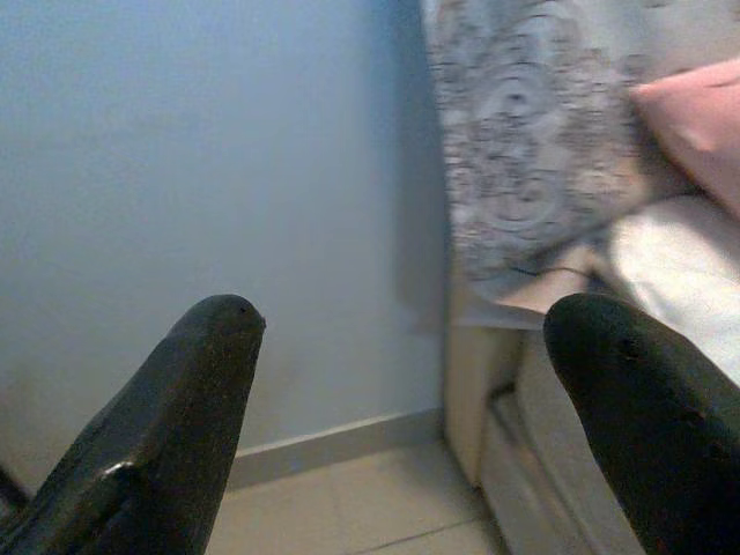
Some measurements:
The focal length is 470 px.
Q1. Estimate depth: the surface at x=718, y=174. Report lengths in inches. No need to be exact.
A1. 13 inches

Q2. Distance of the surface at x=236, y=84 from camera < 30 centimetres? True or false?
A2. False

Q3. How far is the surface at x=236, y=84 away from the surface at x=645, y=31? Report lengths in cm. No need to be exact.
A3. 41 centimetres

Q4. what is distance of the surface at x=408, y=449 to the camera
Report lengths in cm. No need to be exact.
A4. 93 centimetres

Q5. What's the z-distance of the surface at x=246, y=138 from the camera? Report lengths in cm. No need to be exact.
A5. 57 centimetres

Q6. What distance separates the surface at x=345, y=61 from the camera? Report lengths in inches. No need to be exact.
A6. 21 inches

